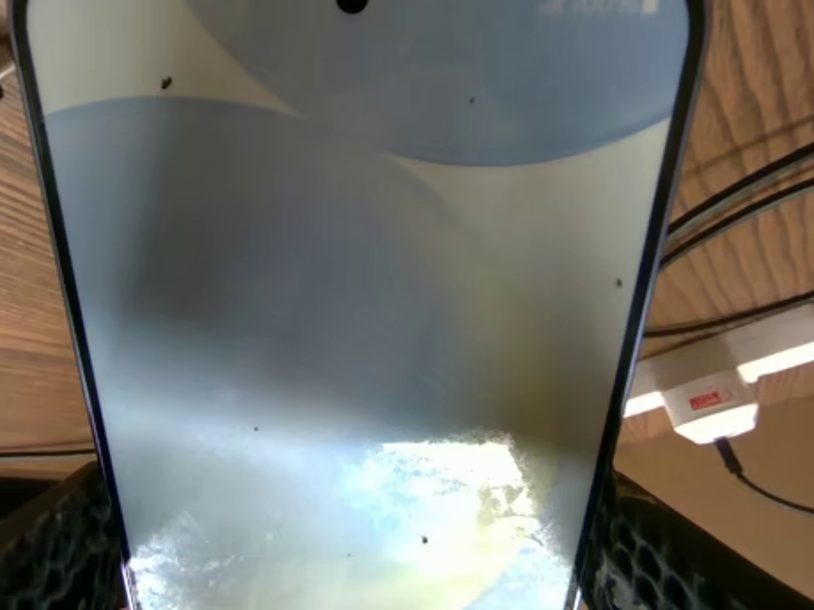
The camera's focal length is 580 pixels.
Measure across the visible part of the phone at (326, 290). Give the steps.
Real size ≈ 7.2 cm
Endpoints: (64, 290), (649, 290)
Apparent size = 649 − 64 = 585 px
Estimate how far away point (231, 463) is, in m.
0.080
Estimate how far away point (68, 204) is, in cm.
6.7
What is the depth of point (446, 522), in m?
0.083
